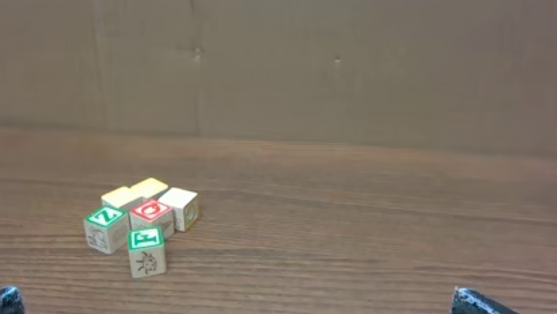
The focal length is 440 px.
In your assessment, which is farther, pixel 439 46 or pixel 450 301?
pixel 439 46

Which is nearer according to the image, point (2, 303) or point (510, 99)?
point (2, 303)

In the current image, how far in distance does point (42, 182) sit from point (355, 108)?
41.4 centimetres

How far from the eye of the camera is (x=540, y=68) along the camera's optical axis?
1.822 ft

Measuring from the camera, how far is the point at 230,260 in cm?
39.6

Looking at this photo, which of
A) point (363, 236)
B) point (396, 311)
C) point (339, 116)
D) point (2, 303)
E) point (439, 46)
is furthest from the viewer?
point (339, 116)

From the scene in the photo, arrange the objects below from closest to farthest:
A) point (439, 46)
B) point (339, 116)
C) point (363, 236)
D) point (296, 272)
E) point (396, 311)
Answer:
1. point (396, 311)
2. point (296, 272)
3. point (363, 236)
4. point (439, 46)
5. point (339, 116)

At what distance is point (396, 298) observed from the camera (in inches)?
14.31

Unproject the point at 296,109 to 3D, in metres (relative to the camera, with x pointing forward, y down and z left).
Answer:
(0.609, -0.065, -0.023)

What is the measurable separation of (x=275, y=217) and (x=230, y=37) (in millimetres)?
256

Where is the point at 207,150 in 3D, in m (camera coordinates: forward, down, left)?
(0.604, -0.009, 0.100)

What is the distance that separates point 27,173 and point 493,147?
60.8 cm

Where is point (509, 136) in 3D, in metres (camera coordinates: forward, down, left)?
(0.596, -0.026, -0.297)

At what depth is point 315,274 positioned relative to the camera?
1.263 ft

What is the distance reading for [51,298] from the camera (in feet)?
1.12

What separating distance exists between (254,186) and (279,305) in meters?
0.19

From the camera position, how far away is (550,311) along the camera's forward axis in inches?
14.14

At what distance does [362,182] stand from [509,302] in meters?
0.21

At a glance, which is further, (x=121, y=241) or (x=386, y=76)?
(x=386, y=76)

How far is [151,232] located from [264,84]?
29.1cm

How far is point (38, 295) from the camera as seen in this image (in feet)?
1.13

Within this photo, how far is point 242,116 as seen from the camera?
2.036 feet

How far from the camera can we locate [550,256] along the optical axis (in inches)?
16.57
